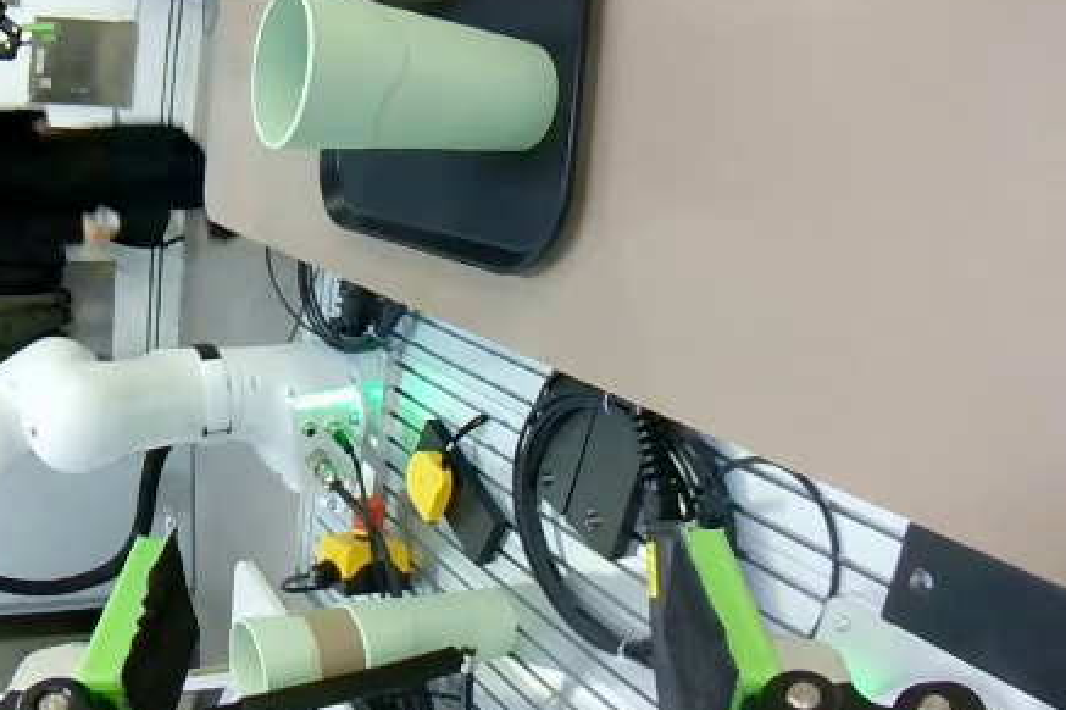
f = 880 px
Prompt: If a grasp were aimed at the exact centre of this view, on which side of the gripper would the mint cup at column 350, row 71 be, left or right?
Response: left

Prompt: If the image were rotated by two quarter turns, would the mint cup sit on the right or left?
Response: right

